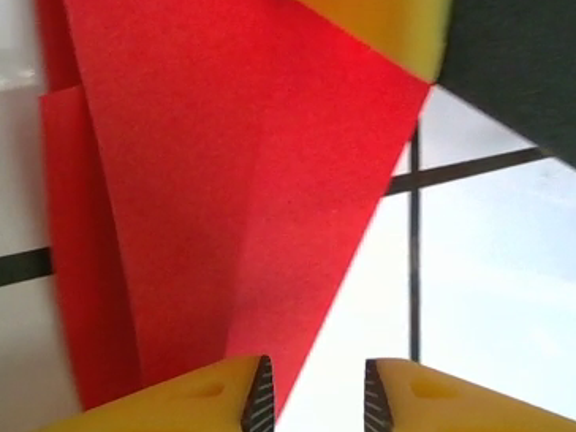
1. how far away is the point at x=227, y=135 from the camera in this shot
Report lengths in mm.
Approximately 102 millimetres.
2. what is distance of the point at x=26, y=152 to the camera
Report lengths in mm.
Approximately 83 millimetres.
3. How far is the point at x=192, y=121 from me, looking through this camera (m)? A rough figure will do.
Approximately 0.10 metres.
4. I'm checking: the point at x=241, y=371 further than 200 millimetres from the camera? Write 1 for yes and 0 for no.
0
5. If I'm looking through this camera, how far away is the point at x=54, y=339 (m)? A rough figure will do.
Approximately 0.09 metres.
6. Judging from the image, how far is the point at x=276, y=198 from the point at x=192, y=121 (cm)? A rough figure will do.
Approximately 2 centimetres.
